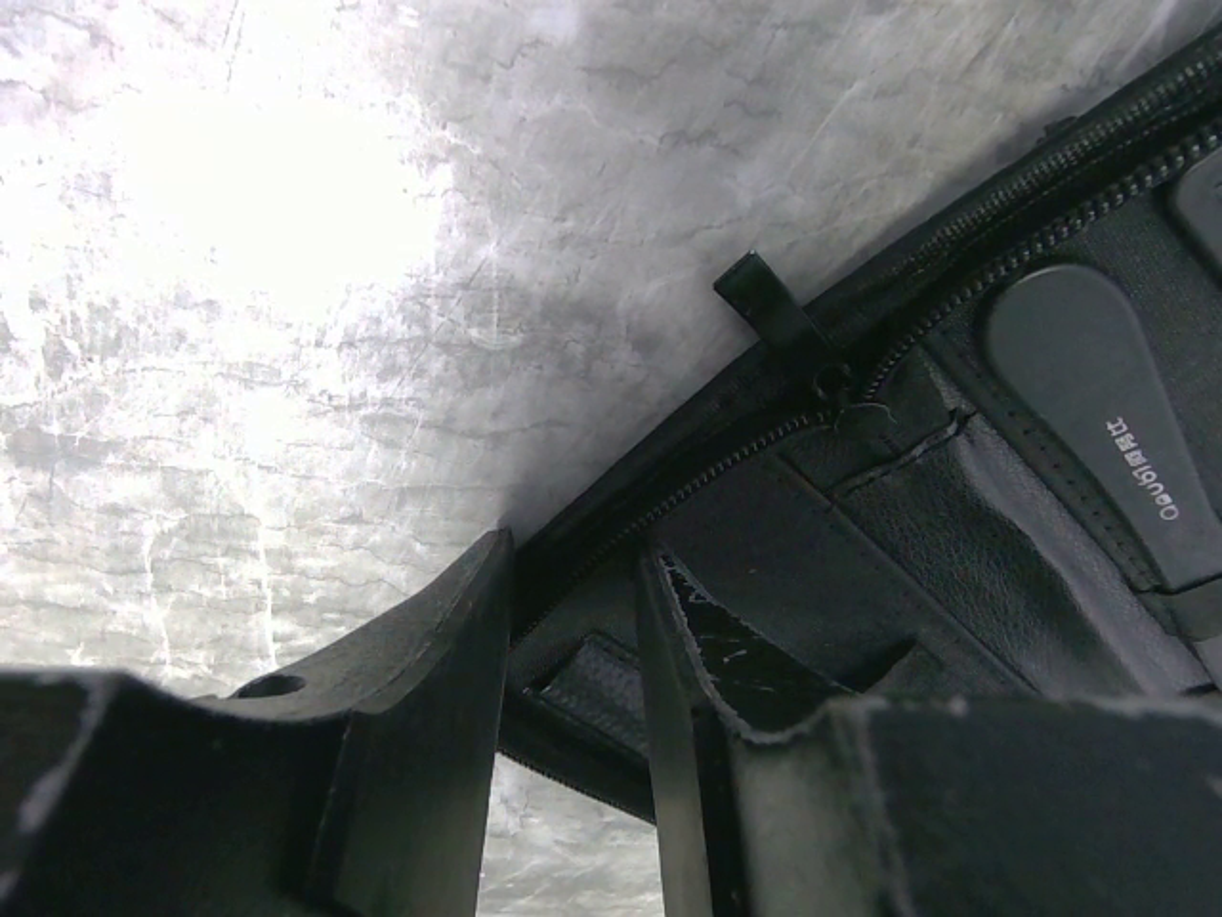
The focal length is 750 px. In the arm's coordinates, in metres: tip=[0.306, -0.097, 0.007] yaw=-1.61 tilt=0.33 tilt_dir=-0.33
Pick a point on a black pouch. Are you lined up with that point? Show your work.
Black pouch: pixel (948, 488)
Where the gripper would land: (578, 552)
Offset right in the image ≈ 0.074 m
Offset up in the image ≈ 0.012 m
Image right, in the arm's axes = (cos(yaw), sin(yaw)) = (cos(-1.61), sin(-1.61)) = (-0.039, -0.999)
Image up, in the arm's axes = (-sin(yaw), cos(yaw)) = (0.999, -0.039)
Move = offset right · image right + offset up · image up = 0.074 · (-0.039, -0.999) + 0.012 · (0.999, -0.039) = (0.009, -0.074) m
Goal = tip + move = (0.306, -0.097) + (0.009, -0.074) = (0.315, -0.171) m
Length of the move = √(0.009² + (-0.074)²) = 0.075 m
Lined up (within 0.02 m)? 0.075 ≥ 0.02, so no
